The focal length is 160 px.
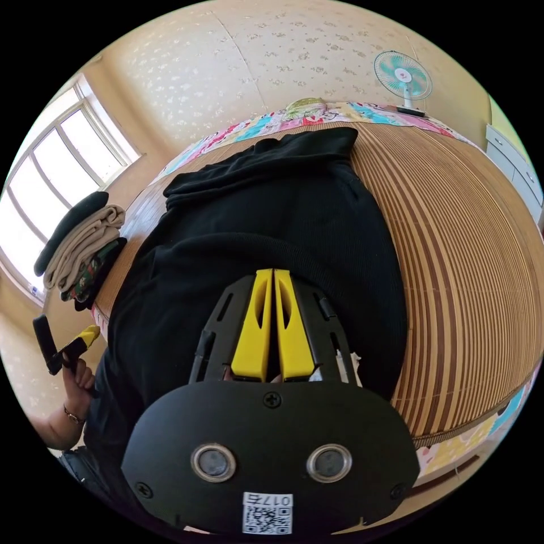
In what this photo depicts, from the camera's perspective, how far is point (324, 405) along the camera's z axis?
0.042 m

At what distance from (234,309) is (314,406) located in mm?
62

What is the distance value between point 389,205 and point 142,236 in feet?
1.949

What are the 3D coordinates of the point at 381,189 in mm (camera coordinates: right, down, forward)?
(161, -130, 179)

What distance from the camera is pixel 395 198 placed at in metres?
0.166

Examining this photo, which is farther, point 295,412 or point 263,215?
point 263,215

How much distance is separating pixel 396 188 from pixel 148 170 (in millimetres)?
2049

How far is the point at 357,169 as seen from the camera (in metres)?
0.216

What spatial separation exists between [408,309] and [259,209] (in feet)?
0.692

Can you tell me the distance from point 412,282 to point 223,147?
85.4 cm

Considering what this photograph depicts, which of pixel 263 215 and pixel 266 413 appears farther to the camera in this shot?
pixel 263 215

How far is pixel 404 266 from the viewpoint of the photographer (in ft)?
0.418

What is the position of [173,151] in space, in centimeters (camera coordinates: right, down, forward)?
(-109.5, -140.6, 122.5)

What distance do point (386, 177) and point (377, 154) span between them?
0.104 m

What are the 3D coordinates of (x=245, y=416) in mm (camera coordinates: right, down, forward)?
(-9, 45, 40)

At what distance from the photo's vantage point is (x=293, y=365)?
0.202 ft

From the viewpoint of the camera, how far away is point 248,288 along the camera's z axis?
0.100 m

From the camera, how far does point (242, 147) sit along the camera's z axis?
47.3 centimetres

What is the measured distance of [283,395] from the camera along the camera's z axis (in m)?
0.045

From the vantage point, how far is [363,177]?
202 mm

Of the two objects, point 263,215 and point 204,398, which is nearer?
point 204,398
